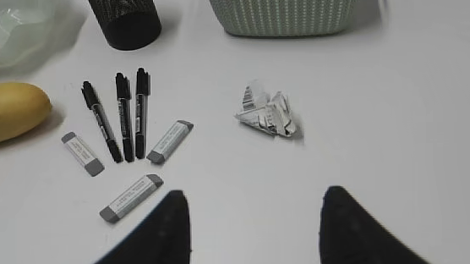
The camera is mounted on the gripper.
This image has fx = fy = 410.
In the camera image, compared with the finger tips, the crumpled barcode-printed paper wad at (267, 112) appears higher.
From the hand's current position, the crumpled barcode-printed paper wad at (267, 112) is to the right.
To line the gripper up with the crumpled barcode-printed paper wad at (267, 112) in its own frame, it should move 0.02 meters to the right and 0.09 meters down.
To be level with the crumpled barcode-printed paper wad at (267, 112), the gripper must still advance 0.32 meters.
